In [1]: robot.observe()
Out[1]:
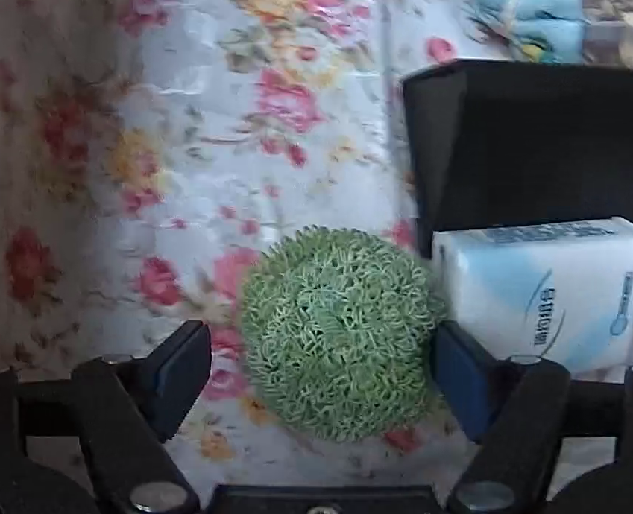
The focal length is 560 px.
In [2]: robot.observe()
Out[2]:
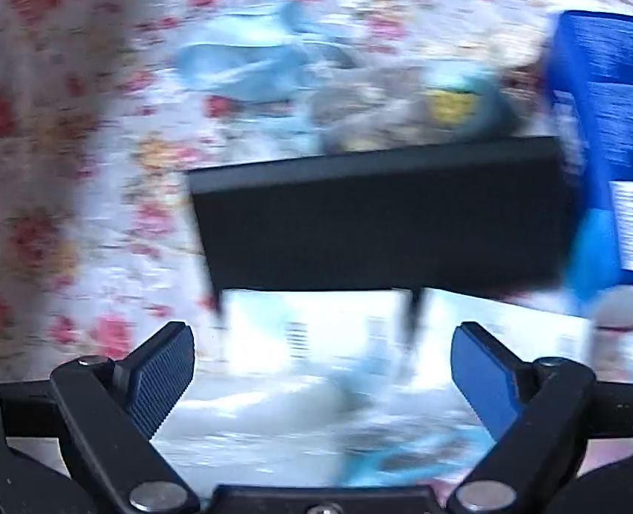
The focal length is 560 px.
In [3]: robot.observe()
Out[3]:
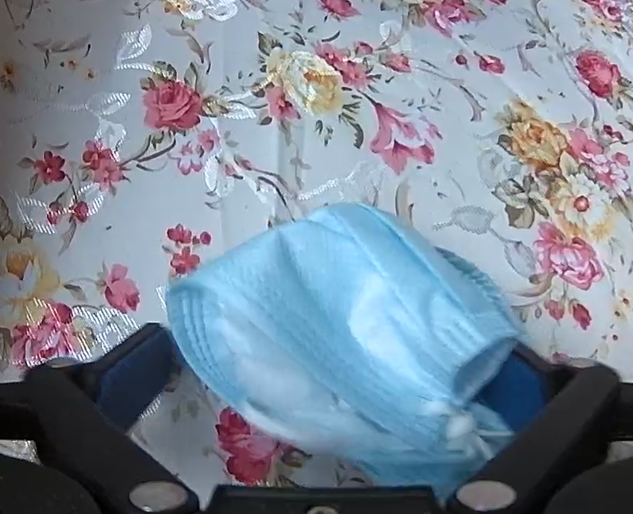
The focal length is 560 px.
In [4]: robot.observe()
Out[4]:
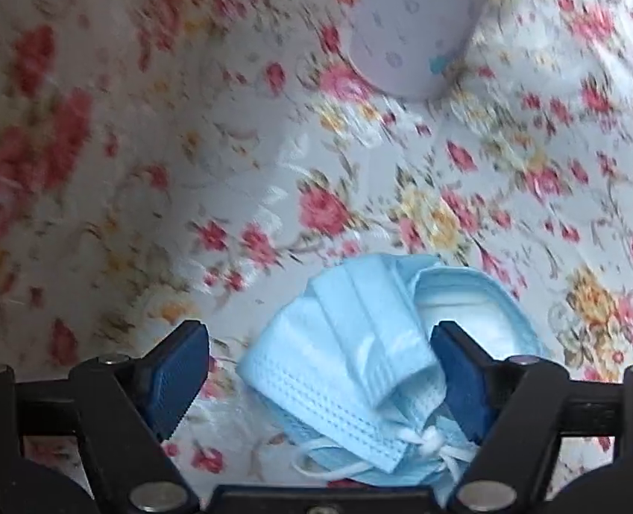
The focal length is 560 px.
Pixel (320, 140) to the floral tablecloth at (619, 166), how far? 6.8 inches.
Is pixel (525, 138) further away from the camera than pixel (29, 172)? Yes.
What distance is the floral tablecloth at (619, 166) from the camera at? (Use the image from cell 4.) 11.0 inches.
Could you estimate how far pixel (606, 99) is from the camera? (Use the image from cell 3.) 7.8 inches.
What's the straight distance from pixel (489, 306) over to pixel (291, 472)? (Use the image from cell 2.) 4.1 inches.
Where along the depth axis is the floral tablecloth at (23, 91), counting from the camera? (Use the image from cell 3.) 6.6 inches.
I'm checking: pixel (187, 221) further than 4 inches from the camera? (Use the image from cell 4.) Yes.
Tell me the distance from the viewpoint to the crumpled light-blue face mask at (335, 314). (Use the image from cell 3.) 4.7 inches.
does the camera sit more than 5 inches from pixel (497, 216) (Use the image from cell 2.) Yes.
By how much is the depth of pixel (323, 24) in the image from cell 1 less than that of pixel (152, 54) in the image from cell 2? 6.2 inches.
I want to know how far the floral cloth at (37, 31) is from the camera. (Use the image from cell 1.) 6.1 inches.
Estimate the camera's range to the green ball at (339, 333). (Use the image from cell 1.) 5.5 inches.
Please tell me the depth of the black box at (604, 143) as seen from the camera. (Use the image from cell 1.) 6.1 inches.
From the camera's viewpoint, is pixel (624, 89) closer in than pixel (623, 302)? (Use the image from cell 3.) No.
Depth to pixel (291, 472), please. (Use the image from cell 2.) 7.6 inches.
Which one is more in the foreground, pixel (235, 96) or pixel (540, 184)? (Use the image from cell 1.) Pixel (540, 184).
